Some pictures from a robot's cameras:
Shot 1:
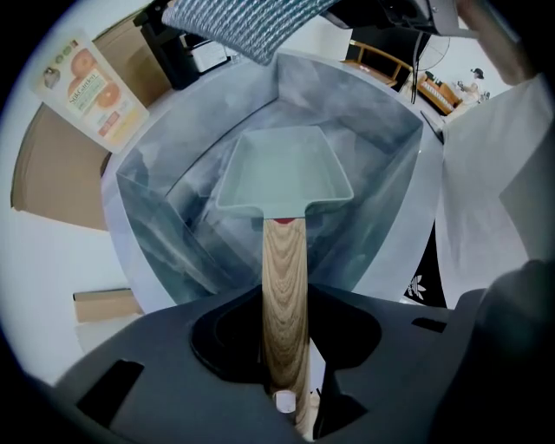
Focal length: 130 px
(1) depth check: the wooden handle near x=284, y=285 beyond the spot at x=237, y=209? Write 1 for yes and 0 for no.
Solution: 0
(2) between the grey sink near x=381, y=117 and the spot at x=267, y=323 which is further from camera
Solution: the grey sink near x=381, y=117
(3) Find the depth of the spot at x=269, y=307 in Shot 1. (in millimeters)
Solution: 83mm
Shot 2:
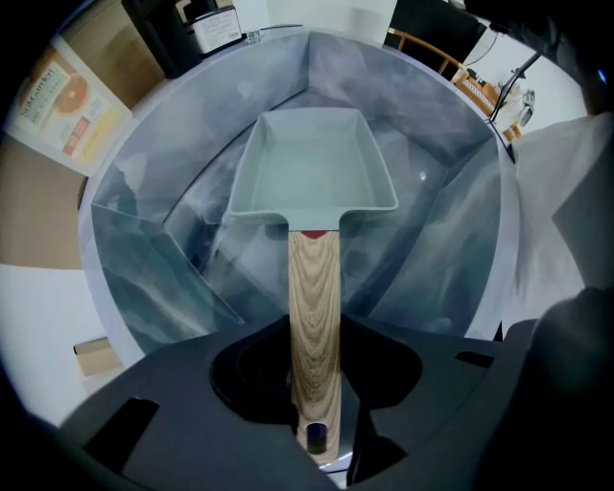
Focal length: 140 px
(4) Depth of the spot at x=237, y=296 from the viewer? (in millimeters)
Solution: 169mm
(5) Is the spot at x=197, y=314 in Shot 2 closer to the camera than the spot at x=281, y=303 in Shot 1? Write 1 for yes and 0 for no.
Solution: 0
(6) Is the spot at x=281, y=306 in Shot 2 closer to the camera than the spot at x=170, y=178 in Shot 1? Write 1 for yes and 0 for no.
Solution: 1
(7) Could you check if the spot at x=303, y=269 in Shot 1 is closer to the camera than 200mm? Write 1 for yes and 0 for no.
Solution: 1
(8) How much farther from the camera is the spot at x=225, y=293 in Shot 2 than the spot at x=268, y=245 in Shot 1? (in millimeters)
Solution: 63mm
